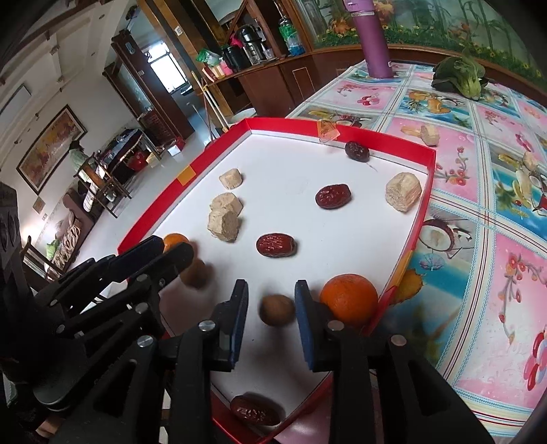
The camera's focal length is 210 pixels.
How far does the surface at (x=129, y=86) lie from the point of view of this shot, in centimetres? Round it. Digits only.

275

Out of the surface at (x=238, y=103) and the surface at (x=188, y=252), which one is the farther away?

surface at (x=238, y=103)

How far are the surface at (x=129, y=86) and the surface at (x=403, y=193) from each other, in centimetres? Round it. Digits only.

490

